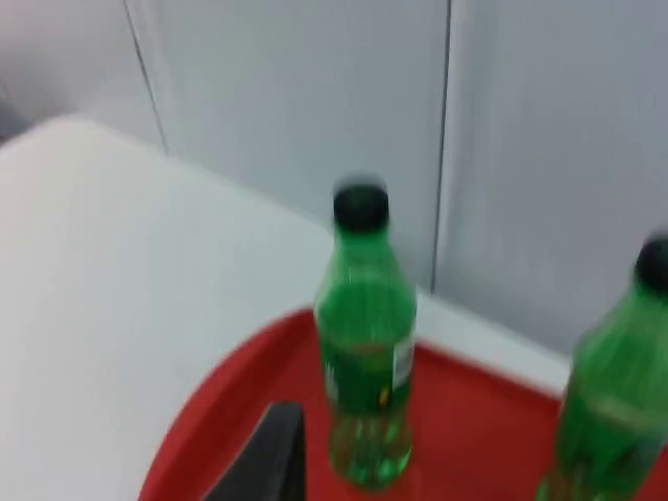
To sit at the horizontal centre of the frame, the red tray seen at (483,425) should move left.
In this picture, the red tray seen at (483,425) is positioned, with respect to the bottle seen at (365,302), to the right.
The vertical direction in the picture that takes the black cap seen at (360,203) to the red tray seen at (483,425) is down.
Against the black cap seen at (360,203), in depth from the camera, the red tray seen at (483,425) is farther.
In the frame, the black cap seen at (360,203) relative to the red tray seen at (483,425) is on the left.
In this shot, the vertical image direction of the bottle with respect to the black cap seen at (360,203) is down.
